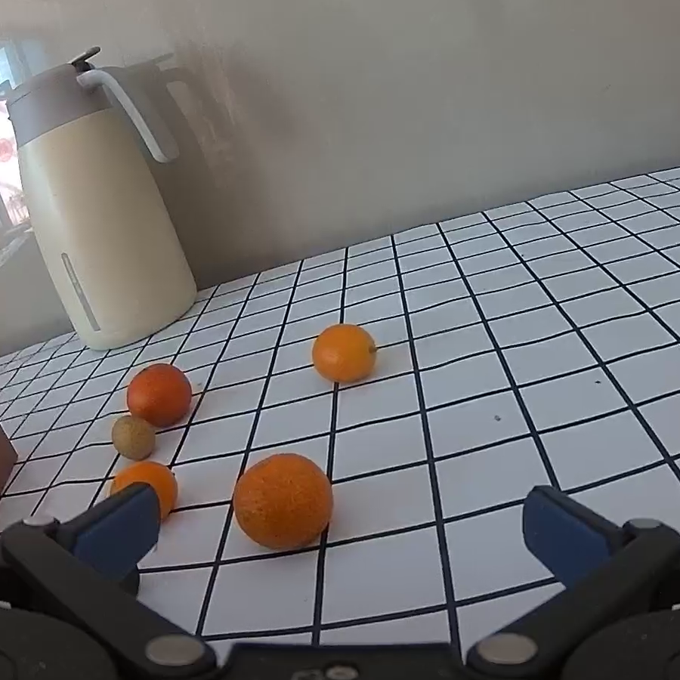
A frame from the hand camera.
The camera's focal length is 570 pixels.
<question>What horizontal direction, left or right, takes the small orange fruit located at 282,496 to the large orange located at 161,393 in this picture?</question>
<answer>Left.</answer>
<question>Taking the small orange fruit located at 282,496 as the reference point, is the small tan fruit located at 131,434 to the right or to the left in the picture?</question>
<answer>Left.</answer>
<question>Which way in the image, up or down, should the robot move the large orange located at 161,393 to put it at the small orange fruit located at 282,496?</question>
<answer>Down.</answer>
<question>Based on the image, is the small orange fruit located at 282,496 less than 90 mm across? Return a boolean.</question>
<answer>True</answer>
